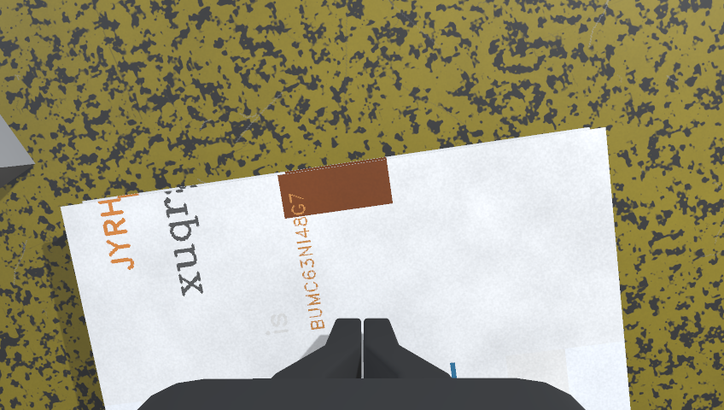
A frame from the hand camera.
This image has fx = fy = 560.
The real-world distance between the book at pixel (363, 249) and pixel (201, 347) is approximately 6.2 cm.
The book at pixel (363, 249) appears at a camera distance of 17.6 cm.
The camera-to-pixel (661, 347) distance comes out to 19.2 cm.
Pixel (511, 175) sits 17.1 cm from the camera.
